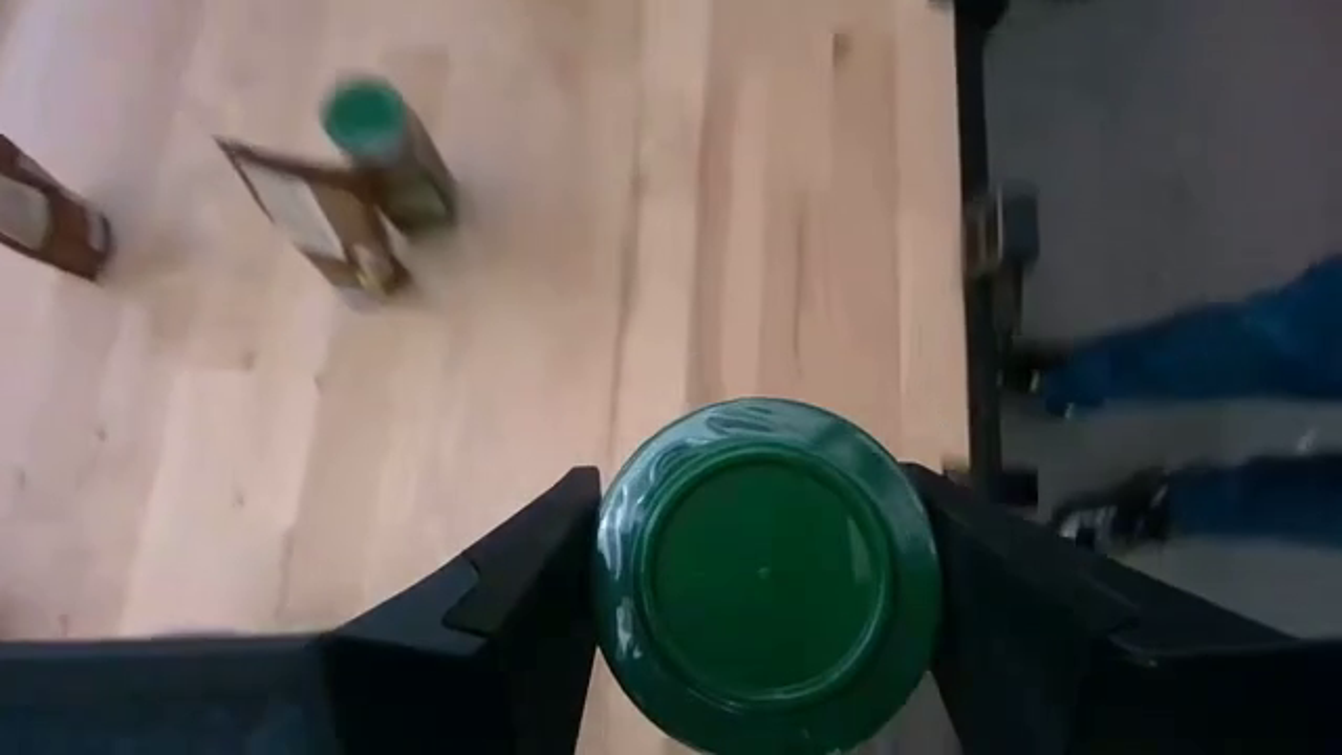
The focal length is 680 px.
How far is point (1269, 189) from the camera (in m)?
1.47
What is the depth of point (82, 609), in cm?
40.2
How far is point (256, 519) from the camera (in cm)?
41.7
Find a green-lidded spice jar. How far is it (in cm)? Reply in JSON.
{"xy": [370, 122], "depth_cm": 36.4}
